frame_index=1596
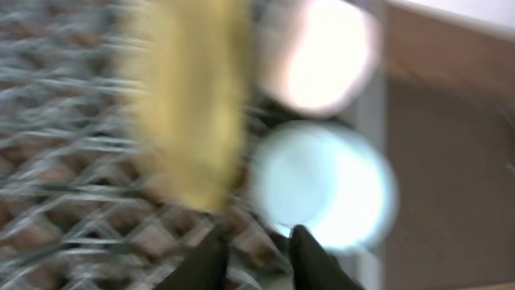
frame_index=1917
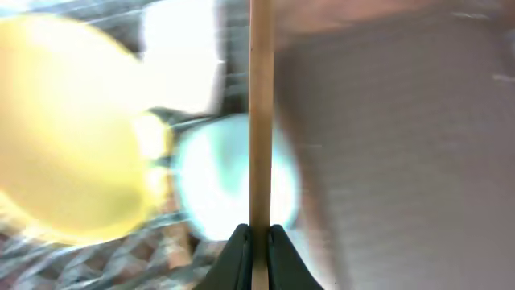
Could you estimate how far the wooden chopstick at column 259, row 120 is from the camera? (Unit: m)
Around 0.081 m
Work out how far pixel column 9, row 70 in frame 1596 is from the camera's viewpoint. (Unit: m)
Around 0.265 m
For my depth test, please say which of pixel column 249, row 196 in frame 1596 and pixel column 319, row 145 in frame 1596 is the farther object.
Pixel column 249, row 196 in frame 1596
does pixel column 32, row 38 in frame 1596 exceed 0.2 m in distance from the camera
Yes
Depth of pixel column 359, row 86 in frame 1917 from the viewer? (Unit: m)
Around 0.325 m
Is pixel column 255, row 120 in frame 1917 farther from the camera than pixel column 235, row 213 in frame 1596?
No
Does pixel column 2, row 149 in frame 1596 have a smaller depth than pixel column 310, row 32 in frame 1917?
Yes
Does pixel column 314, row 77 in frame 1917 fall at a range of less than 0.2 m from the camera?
No
